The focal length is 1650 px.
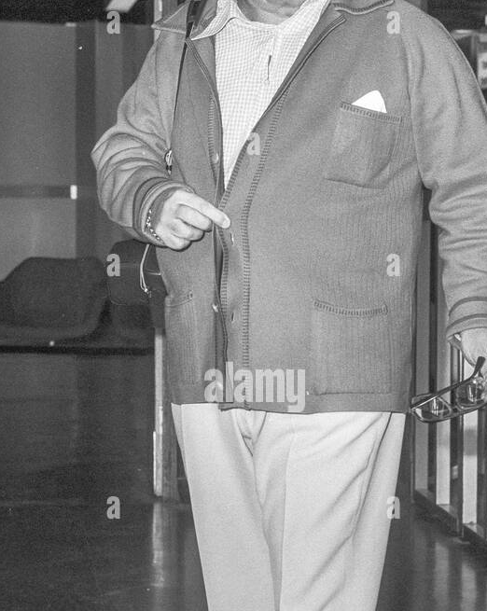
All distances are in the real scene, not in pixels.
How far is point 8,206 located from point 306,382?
14.7m

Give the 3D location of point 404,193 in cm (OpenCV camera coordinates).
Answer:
(24, -17, 252)

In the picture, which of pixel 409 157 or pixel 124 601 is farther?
pixel 124 601

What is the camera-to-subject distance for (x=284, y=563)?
247 centimetres

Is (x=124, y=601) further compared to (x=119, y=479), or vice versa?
(x=119, y=479)

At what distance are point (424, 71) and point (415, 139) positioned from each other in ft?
0.34

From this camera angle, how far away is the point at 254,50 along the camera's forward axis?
8.36ft

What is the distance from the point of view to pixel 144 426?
27.2 feet

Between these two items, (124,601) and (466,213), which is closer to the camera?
(466,213)

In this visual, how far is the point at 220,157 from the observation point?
2519 millimetres

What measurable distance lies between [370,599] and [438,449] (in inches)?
130

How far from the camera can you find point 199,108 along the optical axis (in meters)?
2.57

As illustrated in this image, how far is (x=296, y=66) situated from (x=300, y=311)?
0.36 metres

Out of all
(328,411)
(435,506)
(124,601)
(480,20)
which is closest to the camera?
(328,411)

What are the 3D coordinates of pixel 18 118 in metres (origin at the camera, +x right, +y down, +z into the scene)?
(-2.28, -1.88, 16.94)

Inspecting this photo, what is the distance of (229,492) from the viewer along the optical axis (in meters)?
2.57

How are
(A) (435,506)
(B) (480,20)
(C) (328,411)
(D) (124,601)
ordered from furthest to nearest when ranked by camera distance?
(B) (480,20), (A) (435,506), (D) (124,601), (C) (328,411)

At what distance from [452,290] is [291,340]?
0.87 ft

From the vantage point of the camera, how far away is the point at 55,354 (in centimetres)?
1230

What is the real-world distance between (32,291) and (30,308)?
0.32 feet

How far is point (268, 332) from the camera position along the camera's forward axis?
8.05 ft

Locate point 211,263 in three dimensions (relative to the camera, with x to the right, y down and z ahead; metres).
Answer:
(-0.05, -0.06, 2.51)

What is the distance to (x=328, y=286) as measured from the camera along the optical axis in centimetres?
245
